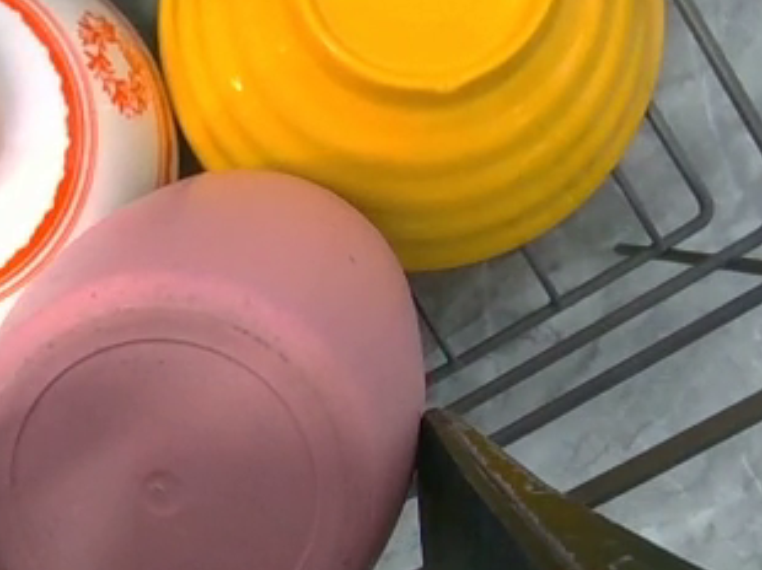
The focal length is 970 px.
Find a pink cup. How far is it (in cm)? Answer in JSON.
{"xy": [197, 394], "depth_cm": 11.3}
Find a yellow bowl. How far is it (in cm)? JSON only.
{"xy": [411, 23], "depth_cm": 20.0}
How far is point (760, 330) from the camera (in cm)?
26.8
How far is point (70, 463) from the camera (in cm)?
11.5
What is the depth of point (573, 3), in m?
0.21
